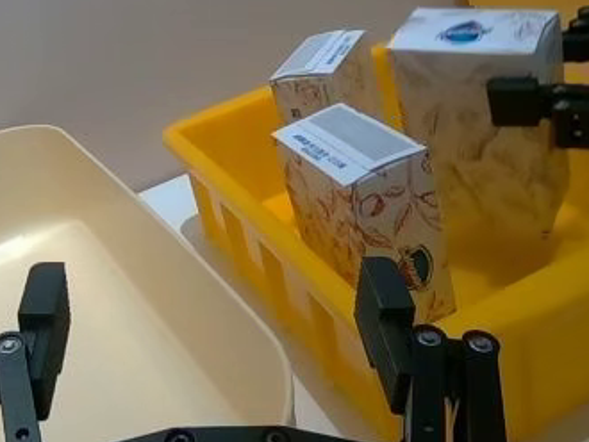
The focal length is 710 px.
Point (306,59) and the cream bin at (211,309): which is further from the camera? point (306,59)
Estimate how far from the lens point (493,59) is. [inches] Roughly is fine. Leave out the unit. 11
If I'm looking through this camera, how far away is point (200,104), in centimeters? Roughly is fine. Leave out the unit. 51
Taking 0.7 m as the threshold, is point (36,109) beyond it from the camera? No
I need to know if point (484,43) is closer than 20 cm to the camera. No
